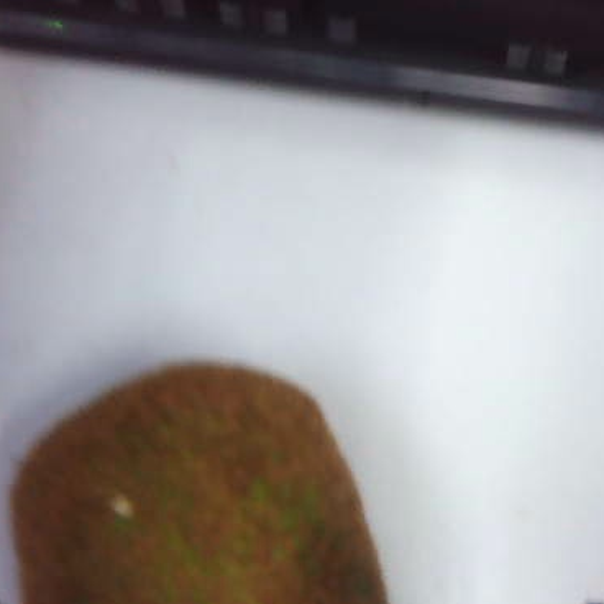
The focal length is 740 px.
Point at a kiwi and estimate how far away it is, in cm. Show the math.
Location: (199, 571)
Edges: (15, 535), (370, 535)
Apparent size = 370 − 15 = 355 px
Actual size ≈ 5.5 cm
Depth = focal length × actual size ÷ apparent size = 740 × 5.5 ÷ 355 = 11.5 cm
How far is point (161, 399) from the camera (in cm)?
11.7
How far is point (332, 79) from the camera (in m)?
0.185
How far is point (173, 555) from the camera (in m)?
0.106
